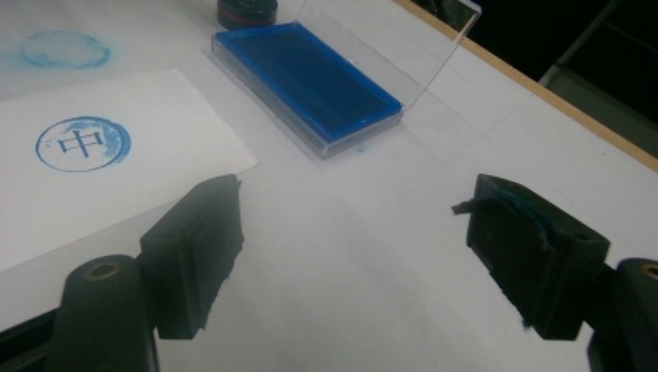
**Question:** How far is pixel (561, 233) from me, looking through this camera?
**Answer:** Approximately 2.7 inches.

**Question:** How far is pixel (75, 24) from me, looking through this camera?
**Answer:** Approximately 9.6 inches.

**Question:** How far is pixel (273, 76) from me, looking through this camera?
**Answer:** Approximately 9.6 inches.

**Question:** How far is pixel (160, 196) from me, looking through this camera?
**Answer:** Approximately 6.8 inches.

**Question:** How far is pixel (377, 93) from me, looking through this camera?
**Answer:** Approximately 10.4 inches.

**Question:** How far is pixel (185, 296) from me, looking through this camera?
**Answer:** Approximately 2.6 inches.

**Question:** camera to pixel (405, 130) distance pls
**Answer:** Approximately 10.6 inches.

